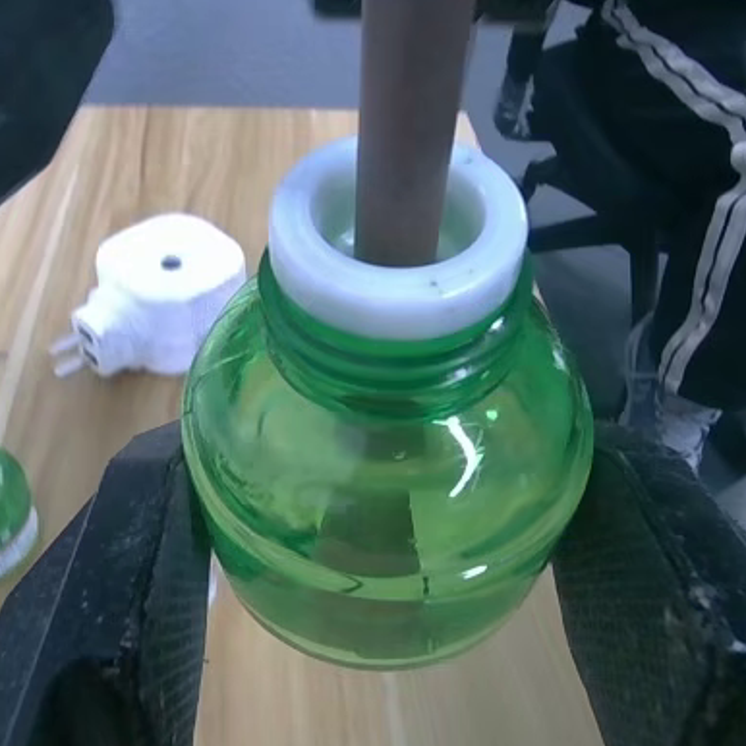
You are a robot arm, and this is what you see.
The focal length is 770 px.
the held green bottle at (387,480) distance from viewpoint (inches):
3
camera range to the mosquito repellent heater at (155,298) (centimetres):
29
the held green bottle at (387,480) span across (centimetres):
4
